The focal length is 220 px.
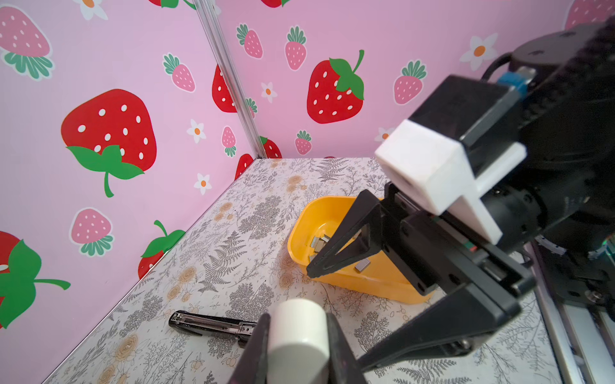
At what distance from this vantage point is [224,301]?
411mm

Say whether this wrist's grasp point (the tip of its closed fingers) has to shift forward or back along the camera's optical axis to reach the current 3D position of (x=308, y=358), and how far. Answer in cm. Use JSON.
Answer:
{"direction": "back", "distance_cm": 2.5}

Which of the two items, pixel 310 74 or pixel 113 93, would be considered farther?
pixel 310 74

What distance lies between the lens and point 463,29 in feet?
1.449

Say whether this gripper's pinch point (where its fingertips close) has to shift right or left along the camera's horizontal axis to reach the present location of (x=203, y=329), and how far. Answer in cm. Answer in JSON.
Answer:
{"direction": "left", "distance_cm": 15.5}

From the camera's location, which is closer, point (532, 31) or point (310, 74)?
point (532, 31)

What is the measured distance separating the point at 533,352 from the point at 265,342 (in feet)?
1.179

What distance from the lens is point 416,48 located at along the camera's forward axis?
49.0 cm

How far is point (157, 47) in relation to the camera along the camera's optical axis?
54.1 cm

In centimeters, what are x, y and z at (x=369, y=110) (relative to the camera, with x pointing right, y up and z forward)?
(20.3, 24.5, 61.8)

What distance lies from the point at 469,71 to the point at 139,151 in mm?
786

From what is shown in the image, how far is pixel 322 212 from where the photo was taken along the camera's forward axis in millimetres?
469

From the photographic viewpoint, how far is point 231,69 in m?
0.709

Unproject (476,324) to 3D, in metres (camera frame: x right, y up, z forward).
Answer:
(0.088, -0.057, 0.106)

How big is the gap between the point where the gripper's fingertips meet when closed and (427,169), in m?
0.082

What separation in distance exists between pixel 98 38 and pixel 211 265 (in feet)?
1.645

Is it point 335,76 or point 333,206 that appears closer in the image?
point 333,206

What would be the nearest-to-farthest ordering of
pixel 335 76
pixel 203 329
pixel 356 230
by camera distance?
1. pixel 356 230
2. pixel 203 329
3. pixel 335 76

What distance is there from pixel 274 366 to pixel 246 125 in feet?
2.742

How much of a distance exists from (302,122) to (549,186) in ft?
2.162

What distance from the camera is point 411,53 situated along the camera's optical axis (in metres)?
0.499

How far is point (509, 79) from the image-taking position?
0.091m

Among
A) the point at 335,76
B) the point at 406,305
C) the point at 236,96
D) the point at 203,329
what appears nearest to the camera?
the point at 406,305

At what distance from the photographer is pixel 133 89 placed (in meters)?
0.504

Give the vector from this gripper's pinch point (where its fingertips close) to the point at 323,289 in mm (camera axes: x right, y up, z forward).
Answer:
(45, -94, 281)

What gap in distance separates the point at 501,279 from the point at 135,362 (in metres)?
0.513

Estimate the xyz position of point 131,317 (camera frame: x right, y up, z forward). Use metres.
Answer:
(-0.342, -0.222, 0.438)
